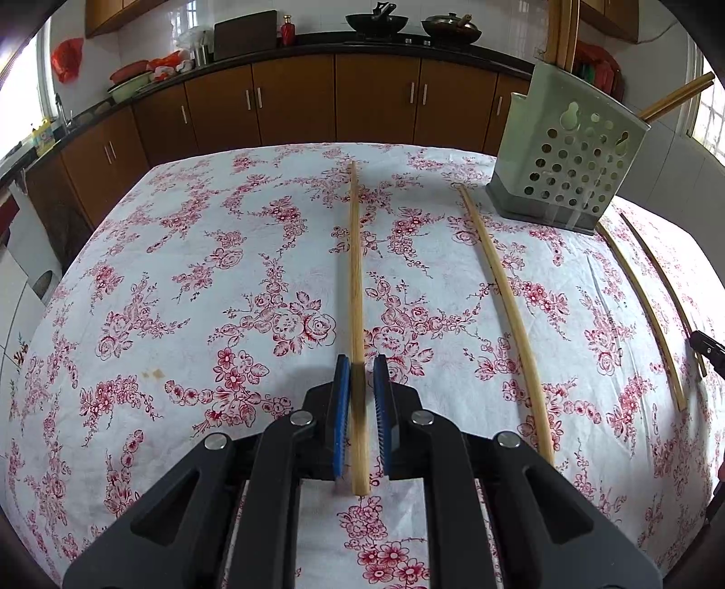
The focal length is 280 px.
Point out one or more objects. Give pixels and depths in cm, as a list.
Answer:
- pale green perforated utensil holder (566, 159): 16.4 cm
- wooden chopstick (356, 281): 16.3 cm

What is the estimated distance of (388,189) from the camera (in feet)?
0.763

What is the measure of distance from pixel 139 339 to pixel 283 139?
1.361m

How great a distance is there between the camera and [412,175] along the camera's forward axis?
0.825 feet

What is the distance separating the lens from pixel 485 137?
3.848 feet

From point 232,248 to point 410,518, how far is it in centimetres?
19.3

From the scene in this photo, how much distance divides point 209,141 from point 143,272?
141.7 centimetres

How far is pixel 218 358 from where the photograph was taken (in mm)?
130

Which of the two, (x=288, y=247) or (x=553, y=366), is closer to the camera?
(x=553, y=366)

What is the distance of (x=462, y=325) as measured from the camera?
0.148m

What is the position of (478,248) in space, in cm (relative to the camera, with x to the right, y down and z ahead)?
(8.5, -3.4, 19.0)

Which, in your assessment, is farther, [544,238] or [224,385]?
[544,238]

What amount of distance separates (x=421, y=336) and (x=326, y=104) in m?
1.307

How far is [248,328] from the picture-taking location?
0.143 metres

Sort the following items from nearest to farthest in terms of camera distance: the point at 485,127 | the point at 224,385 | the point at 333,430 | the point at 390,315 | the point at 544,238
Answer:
the point at 333,430, the point at 224,385, the point at 390,315, the point at 544,238, the point at 485,127

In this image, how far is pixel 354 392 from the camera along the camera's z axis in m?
0.117

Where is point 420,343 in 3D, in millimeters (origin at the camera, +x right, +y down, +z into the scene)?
(30, 25, 140)

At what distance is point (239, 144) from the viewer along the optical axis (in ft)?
3.920
